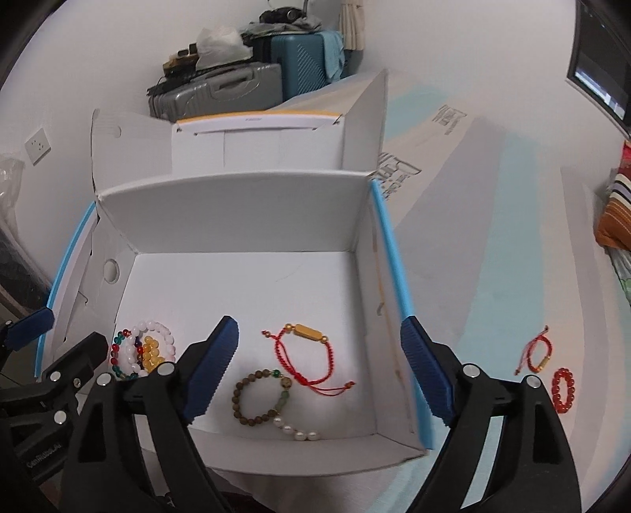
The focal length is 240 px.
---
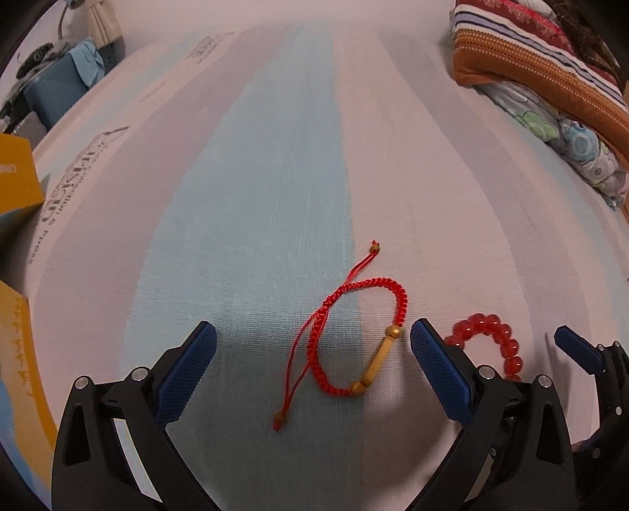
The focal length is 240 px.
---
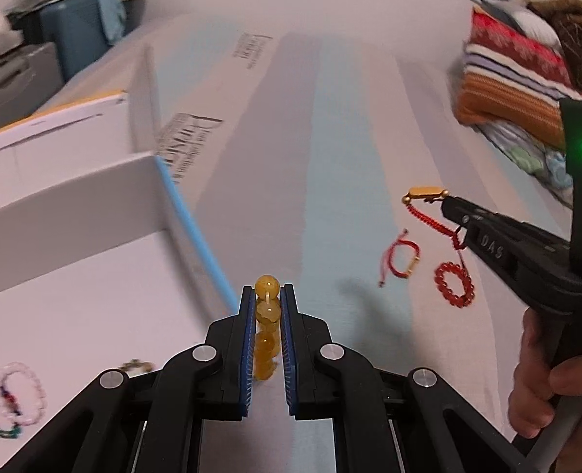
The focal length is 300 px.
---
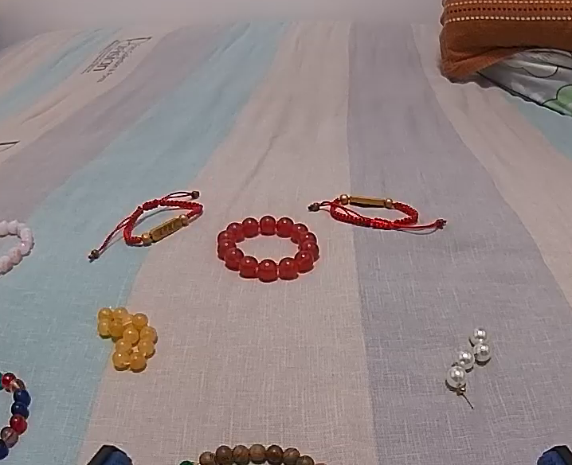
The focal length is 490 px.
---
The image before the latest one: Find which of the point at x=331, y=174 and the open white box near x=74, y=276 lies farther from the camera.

The point at x=331, y=174.

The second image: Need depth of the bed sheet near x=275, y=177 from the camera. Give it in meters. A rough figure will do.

Approx. 0.19 meters.

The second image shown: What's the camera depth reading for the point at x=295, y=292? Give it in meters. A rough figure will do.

Approx. 0.14 meters.

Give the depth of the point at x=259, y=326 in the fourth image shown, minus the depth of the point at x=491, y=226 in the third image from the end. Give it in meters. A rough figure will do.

0.11 meters.

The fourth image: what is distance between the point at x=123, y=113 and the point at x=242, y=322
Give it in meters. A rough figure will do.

Approx. 0.53 meters.

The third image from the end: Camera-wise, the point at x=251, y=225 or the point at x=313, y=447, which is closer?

The point at x=313, y=447.

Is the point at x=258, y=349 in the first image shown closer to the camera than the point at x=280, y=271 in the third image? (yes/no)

Yes.

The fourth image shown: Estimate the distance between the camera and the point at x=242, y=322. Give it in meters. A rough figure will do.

Approx. 0.29 meters.

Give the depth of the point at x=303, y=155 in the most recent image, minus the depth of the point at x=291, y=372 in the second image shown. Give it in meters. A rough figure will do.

0.41 meters.

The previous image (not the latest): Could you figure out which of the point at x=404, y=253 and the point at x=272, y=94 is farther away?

The point at x=272, y=94.

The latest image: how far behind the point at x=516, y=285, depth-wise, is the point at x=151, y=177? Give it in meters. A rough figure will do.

Approx. 0.17 meters.

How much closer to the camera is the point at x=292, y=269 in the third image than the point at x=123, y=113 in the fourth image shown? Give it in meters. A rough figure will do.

0.35 meters.

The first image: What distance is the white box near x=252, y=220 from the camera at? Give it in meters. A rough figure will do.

Approx. 0.26 meters.

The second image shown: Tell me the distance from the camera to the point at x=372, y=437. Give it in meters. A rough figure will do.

Approx. 0.10 meters.

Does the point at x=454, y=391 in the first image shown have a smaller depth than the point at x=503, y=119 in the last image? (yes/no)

Yes.

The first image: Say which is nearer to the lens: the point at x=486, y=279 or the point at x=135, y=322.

The point at x=135, y=322.

